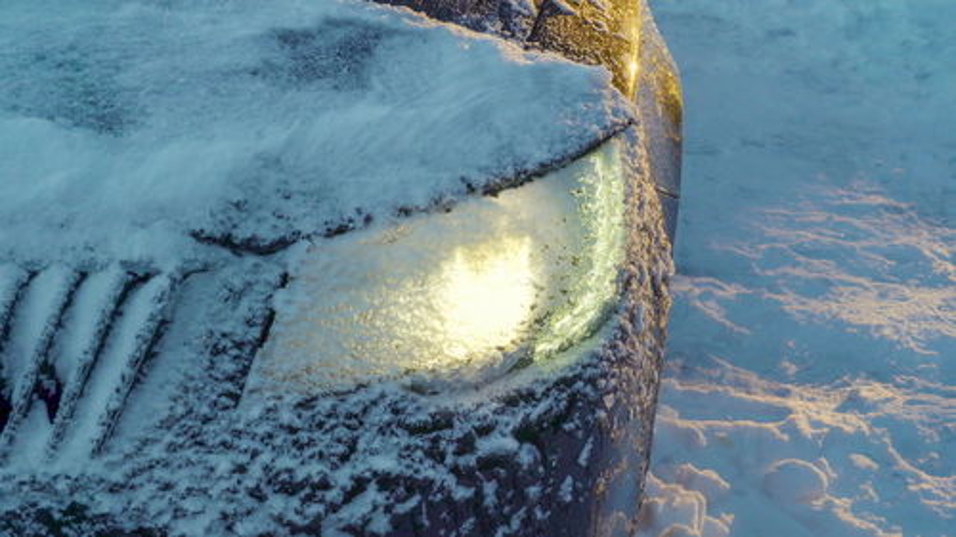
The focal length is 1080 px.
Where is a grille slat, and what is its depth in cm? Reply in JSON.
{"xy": [113, 369], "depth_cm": 102.5}
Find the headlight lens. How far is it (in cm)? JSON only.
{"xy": [456, 285], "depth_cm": 113.2}
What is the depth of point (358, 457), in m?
1.014
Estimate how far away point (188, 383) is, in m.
1.025
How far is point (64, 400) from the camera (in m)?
1.015
